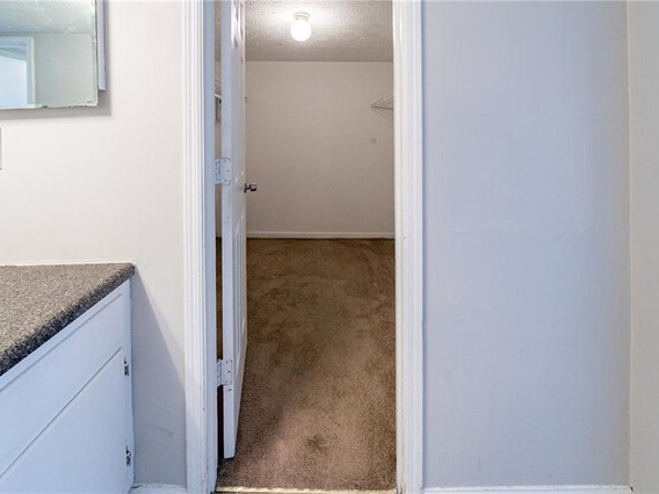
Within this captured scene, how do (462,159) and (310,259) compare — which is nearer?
(462,159)

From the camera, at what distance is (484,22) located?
1.29 meters

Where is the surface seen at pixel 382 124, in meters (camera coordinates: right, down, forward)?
(0.62, -1.44, 5.21)

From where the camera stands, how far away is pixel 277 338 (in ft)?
8.19

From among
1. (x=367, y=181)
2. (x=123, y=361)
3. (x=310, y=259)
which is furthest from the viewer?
(x=367, y=181)

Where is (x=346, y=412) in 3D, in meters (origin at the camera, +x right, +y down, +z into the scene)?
(0.07, 0.69, 1.84)

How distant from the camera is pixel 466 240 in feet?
4.29

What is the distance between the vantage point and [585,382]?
134 centimetres

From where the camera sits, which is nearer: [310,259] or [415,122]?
[415,122]

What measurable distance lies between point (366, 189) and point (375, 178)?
18 centimetres

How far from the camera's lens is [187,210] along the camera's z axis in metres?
1.26

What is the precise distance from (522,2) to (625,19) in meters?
0.30

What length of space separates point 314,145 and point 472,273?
4.13 m

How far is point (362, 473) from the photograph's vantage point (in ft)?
4.88

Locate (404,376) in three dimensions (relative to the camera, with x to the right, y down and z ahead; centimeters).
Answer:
(22, 39, 133)

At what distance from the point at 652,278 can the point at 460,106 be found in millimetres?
723

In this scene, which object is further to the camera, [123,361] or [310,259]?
[310,259]

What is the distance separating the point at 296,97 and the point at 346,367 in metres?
3.79

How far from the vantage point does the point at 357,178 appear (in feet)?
17.2

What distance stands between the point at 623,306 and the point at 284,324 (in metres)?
1.80

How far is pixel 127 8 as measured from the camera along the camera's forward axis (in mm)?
1241

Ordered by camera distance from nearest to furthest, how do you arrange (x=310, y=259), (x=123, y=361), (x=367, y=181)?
(x=123, y=361) → (x=310, y=259) → (x=367, y=181)

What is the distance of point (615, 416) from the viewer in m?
1.34
